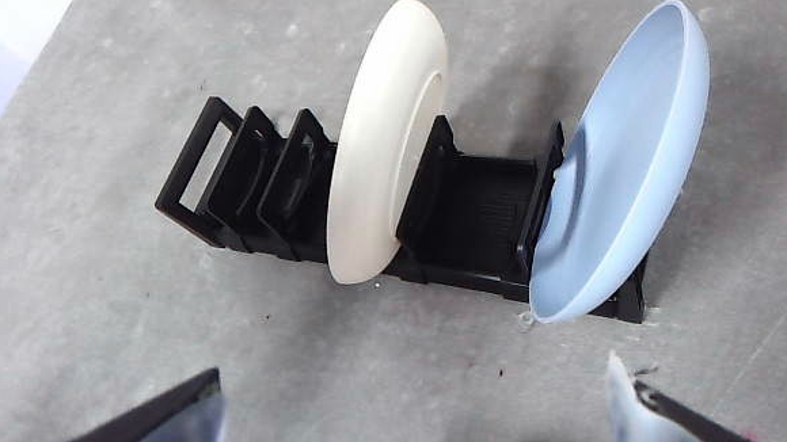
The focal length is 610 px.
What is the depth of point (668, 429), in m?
0.107
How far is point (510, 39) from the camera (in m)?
0.574
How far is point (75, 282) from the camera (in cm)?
64.2
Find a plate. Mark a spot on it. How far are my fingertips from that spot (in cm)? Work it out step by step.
Where the fingertips would meet: at (420, 385), depth ≈ 13.4 cm
Plate: at (619, 181), depth ≈ 40.1 cm
Ahead = object depth - fingertip depth = 40.1 - 13.4 = 26.7 cm
Right of the fingertips ≈ 13.0 cm
Down from the fingertips ≈ -8.3 cm
Distance = √(ahead² + right² + down²) = √(26.7² + 13.0² + (-8.3)²) = 30.8 cm
